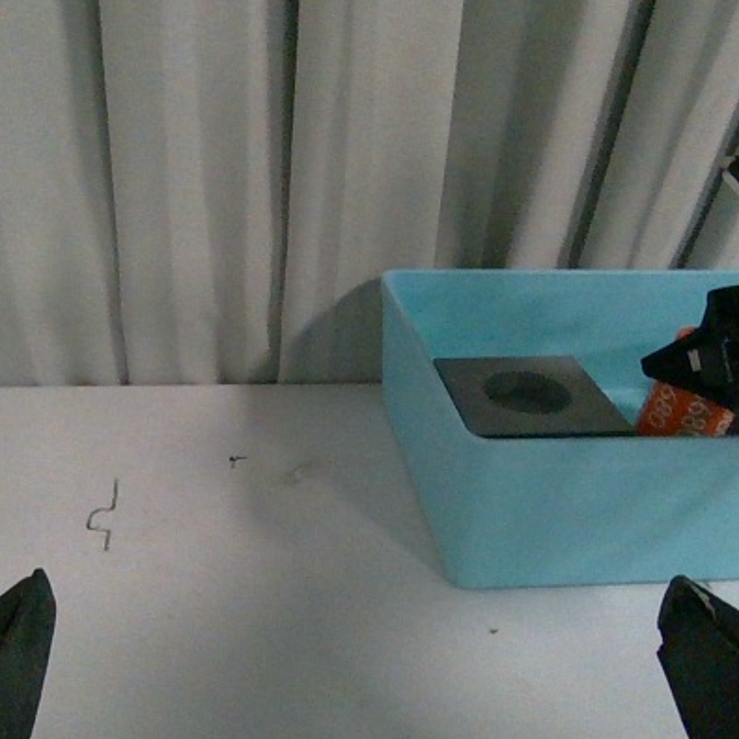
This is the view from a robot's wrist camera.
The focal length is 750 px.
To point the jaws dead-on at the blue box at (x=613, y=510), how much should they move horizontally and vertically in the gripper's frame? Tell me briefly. Move 16.7 centimeters to the right and 16.0 centimeters down.
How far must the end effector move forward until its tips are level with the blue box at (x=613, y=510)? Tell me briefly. 23.4 centimeters or so.
